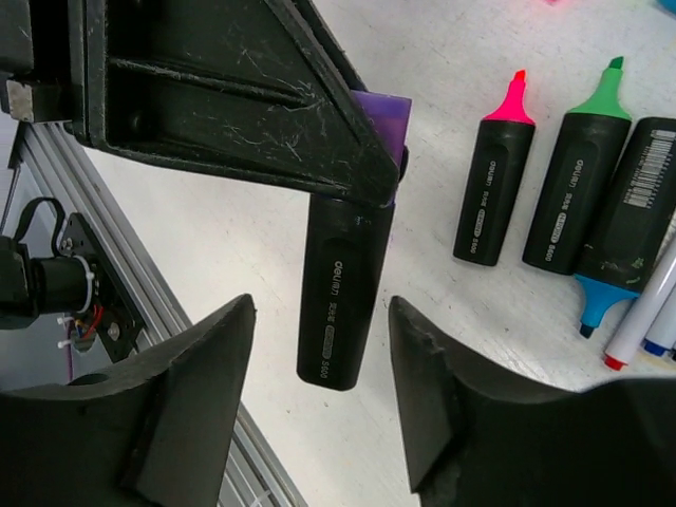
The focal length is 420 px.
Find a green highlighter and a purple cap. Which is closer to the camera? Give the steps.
Green highlighter: pixel (595, 127), depth ~ 18.2 cm
Purple cap: pixel (388, 111), depth ~ 11.3 cm
Comparison: 11.3 < 18.2
Answer: purple cap
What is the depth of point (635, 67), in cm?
18.6
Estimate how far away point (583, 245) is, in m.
0.19
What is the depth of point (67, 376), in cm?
52.9
